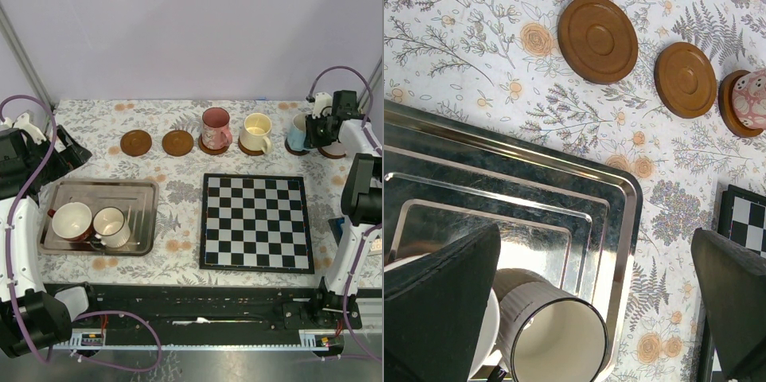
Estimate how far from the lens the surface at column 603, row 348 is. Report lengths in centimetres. 30.4
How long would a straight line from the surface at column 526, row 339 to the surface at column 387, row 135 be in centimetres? 23.8
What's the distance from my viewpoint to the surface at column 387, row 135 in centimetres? 33.5
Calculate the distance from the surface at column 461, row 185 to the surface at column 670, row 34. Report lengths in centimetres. 36.2
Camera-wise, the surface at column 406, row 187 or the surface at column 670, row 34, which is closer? surface at column 406, row 187
